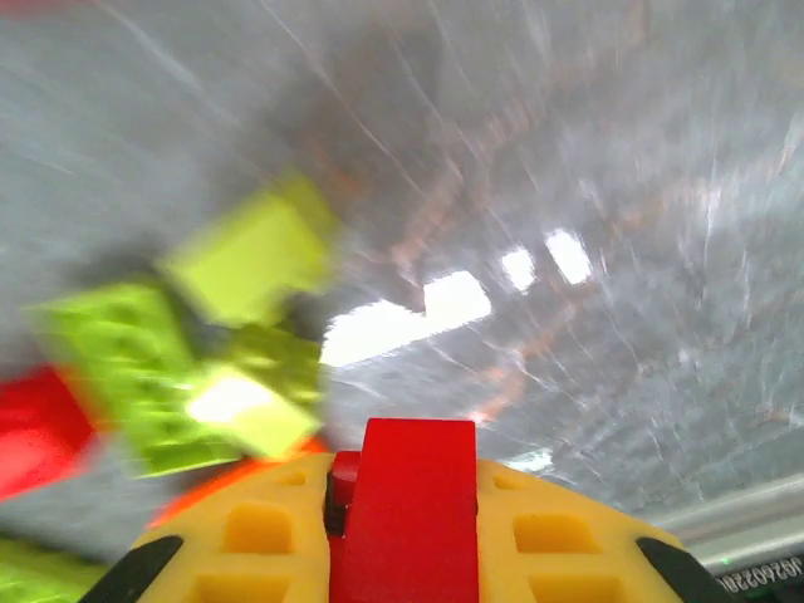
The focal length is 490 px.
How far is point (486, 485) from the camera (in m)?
0.078
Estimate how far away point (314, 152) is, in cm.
13.3
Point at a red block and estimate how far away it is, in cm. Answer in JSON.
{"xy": [45, 432], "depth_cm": 13.2}
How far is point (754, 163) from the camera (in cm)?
13.9
